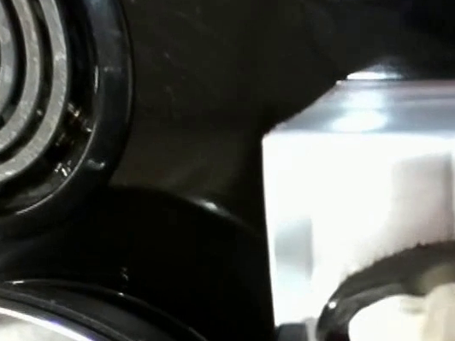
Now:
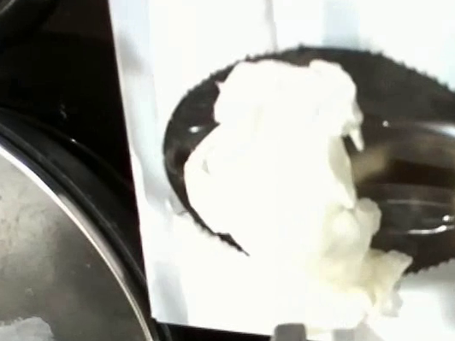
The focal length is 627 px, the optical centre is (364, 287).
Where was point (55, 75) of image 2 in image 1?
[112, 241]
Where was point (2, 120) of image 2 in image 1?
[85, 310]
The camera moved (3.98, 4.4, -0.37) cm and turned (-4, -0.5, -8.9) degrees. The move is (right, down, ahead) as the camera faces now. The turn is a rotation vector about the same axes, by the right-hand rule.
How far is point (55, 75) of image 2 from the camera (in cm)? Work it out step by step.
Match in image 1: (112, 241)
Lens distortion: small
Without the rotation = (112, 241) rotated by (4, 0.5, 8.9) degrees = (129, 159)
Parallax in y = 159 − 75 = 84 px
Pixels from centre = 159 − 287 = -128 px
Depth = (focal length × move down − pixels from centre × move ahead) ÷ parallax = (627 × 4.4 − (-128) × (-0.37)) ÷ 84 = (2758.8 − 47.36) ÷ 84 = 2711.44 ÷ 84 = 32.3 cm
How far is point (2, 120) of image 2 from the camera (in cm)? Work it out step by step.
Match in image 1: (85, 310)
Lens distortion: small
Without the rotation = (85, 310) rotated by (4, 0.5, 8.9) degrees = (94, 223)
Parallax in y = 223 − 120 = 103 px
Pixels from centre = 223 − 287 = -64 px
Depth = (focal length × move down − pixels from centre × move ahead) ÷ parallax = (627 × 4.4 − (-64) × (-0.37)) ÷ 103 = (2758.8 − 23.68) ÷ 103 = 2735.12 ÷ 103 = 26.6 cm
